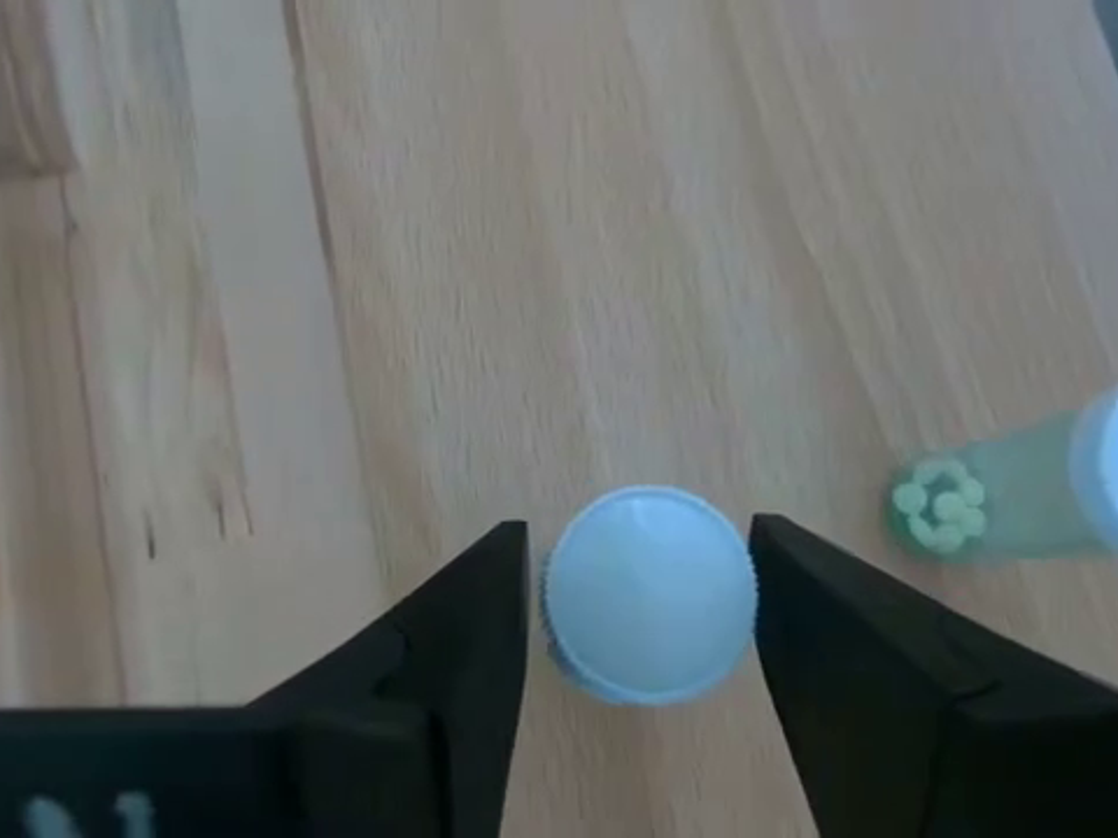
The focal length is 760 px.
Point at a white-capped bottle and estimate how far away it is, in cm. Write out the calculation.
Pixel: (651, 592)
Edge pixels: (648, 487), (648, 704)
Apparent span = 704 − 487 = 217 px
True span ≈ 2.5 cm
Depth = focal length × true span ÷ apparent span = 760 × 2.5 ÷ 217 = 8.8 cm
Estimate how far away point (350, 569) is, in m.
0.287
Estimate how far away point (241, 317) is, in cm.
30.2
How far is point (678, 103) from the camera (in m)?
0.173
